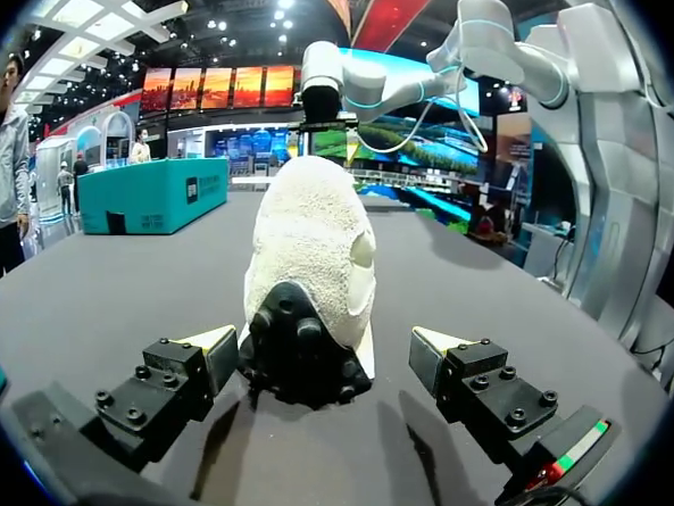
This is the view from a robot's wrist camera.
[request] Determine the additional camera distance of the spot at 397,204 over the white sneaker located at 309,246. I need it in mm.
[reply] 747
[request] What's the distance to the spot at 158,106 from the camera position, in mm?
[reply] 3573
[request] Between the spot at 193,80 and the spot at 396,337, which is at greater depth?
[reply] spot at 193,80
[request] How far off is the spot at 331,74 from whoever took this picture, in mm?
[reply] 384
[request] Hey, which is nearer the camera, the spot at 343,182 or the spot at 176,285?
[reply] spot at 343,182
